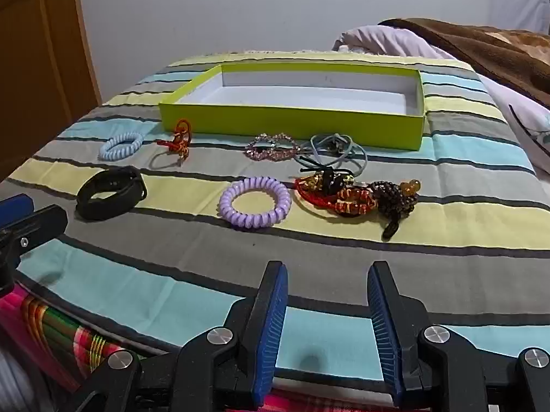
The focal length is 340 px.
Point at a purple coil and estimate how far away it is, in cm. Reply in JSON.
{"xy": [273, 187], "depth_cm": 24.7}
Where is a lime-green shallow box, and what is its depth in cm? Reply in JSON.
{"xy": [225, 88], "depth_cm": 44.8}
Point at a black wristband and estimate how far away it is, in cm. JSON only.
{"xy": [122, 179], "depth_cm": 25.8}
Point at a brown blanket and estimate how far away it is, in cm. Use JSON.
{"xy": [549, 73], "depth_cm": 58.8}
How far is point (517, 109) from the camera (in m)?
0.482
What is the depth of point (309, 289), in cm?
17.8
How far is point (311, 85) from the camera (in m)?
0.433
